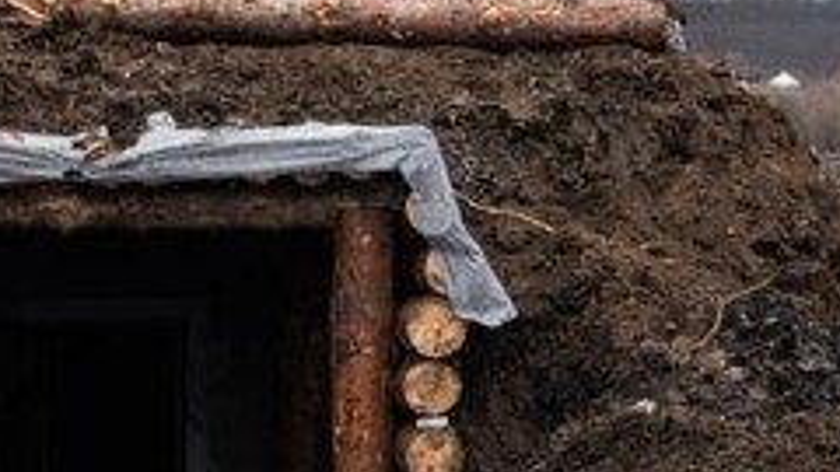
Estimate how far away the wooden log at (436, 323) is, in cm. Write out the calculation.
Edges: (396, 328), (468, 328)
Actual span ≈ 31.1 cm
Apparent span = 468 − 396 = 72 px
Focal length ≈ 3170 px
Depth = focal length × actual span ÷ apparent span = 3170 × 31.1 ÷ 72 = 1369.3 cm
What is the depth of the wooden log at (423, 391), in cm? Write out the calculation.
Edges: (393, 388), (462, 388)
Actual span ≈ 29.8 cm
Apparent span = 462 − 393 = 69 px
Depth = focal length × actual span ÷ apparent span = 3170 × 29.8 ÷ 69 = 1369.1 cm
